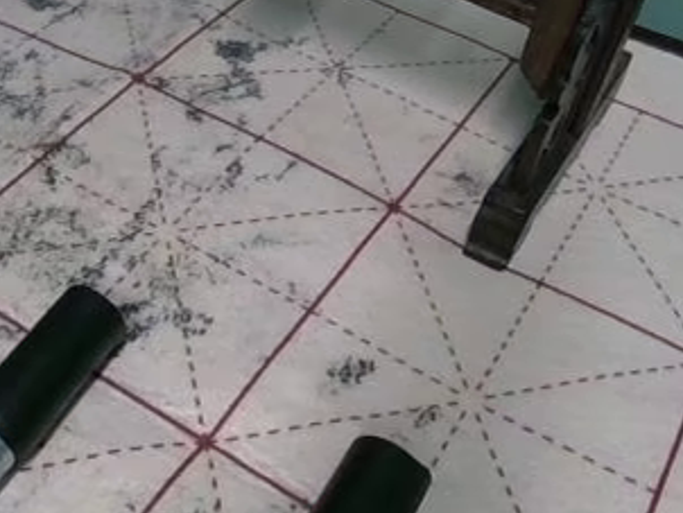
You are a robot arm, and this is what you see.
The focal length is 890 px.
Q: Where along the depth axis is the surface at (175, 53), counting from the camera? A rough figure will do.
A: ~32 cm.
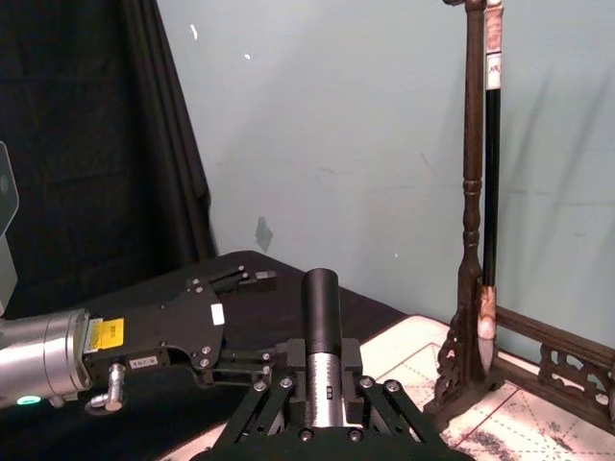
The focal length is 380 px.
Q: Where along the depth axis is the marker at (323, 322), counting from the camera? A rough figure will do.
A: ~16 cm.
